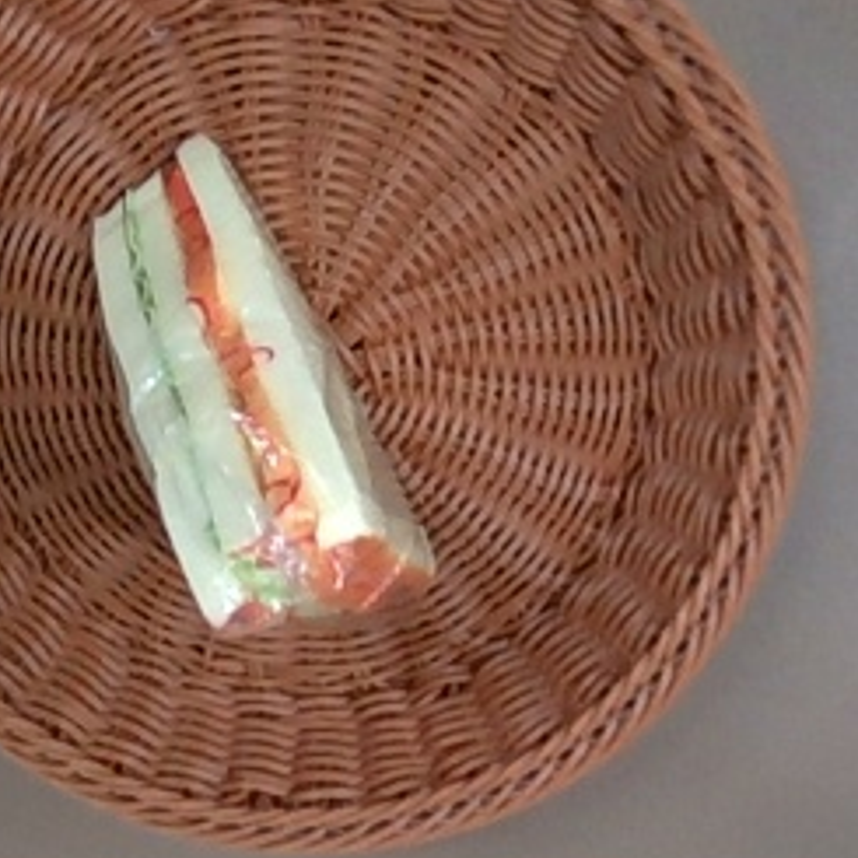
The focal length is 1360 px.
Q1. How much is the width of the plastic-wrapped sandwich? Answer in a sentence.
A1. My estimate is 5.4 cm.

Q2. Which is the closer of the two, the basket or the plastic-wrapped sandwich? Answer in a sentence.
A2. The plastic-wrapped sandwich sits closer.

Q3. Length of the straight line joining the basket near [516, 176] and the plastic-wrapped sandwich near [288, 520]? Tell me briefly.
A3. Looks like 14.9 cm.

